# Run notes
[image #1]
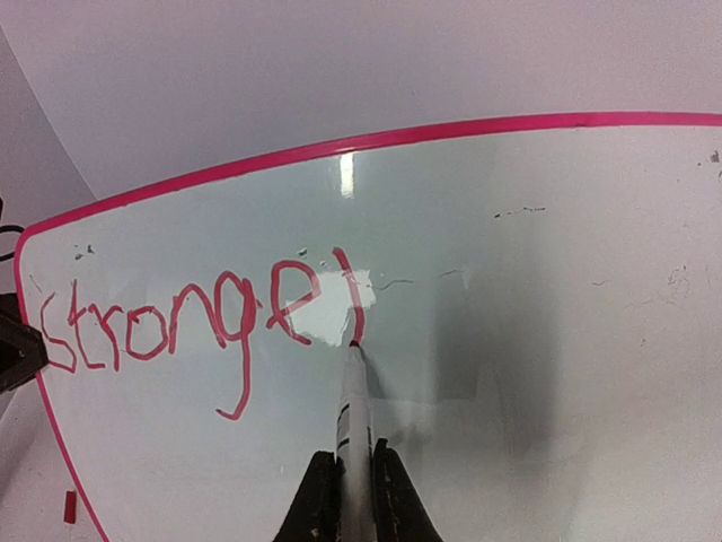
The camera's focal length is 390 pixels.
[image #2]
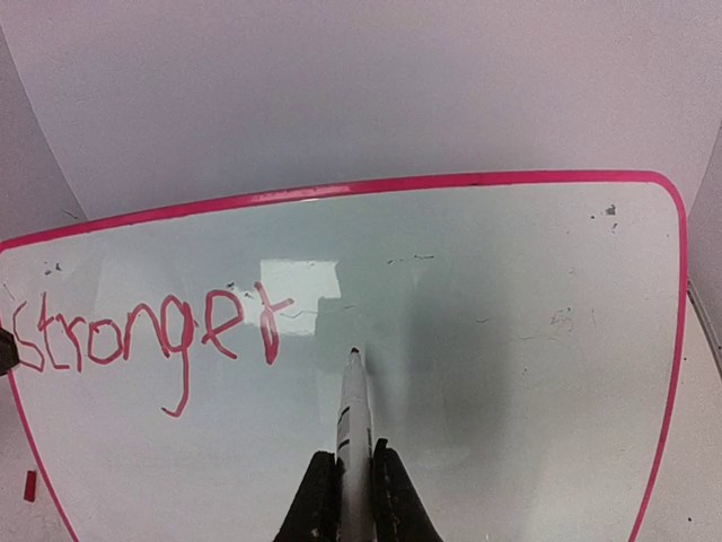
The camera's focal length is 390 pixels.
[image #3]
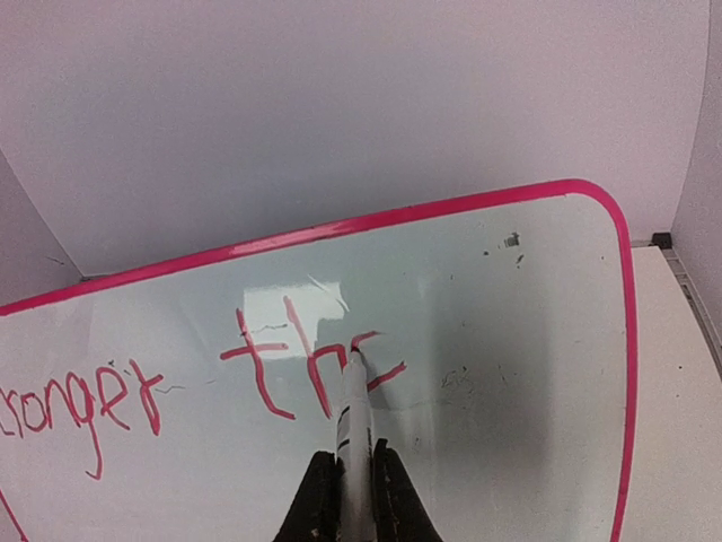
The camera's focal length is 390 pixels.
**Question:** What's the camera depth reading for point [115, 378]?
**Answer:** 0.156 meters.

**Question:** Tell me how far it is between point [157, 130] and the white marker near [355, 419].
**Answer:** 0.527 meters.

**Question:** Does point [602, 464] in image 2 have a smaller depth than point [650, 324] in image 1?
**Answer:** No.

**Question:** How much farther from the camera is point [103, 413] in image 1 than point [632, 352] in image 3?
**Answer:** 0.042 meters.

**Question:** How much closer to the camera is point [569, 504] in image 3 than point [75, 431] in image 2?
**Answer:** 0.043 meters.

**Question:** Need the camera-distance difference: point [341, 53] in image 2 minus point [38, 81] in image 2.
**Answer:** -0.094 meters.

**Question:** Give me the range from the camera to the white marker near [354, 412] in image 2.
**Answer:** 0.109 meters.

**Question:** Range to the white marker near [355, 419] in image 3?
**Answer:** 0.104 meters.

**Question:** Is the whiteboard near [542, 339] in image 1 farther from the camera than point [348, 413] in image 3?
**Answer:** Yes.

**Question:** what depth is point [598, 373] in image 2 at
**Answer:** 0.164 meters.

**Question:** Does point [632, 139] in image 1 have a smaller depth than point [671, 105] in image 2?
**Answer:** Yes.

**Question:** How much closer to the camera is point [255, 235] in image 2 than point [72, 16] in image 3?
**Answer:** 0.180 meters.

